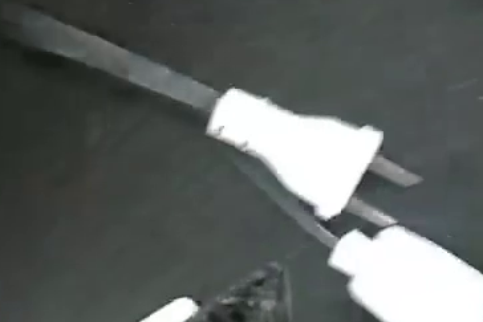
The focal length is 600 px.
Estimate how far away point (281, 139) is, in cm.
14.7
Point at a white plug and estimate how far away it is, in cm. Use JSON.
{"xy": [319, 157], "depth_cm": 14.8}
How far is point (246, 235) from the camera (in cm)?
16.3
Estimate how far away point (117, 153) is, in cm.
15.5
